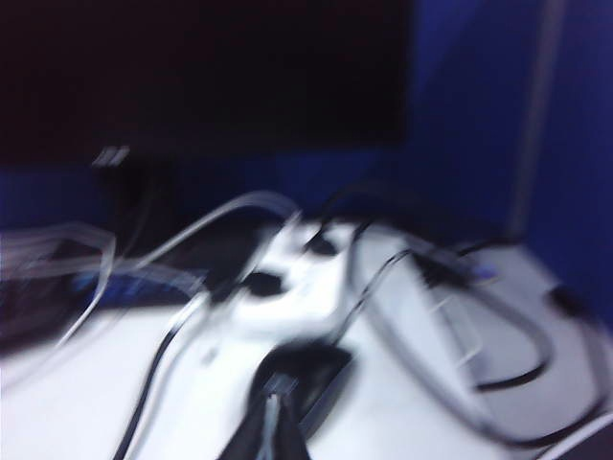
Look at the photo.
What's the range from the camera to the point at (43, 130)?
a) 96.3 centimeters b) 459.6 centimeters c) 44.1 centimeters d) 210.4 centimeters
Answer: c
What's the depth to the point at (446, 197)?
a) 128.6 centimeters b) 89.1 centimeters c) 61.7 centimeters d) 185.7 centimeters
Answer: c
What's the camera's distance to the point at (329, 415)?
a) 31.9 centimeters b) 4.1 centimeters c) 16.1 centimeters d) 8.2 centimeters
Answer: a
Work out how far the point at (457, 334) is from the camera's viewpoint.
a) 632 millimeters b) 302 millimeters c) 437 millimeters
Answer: c
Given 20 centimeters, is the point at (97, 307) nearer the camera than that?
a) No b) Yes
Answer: a
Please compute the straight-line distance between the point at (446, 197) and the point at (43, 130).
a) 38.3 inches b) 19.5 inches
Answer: b
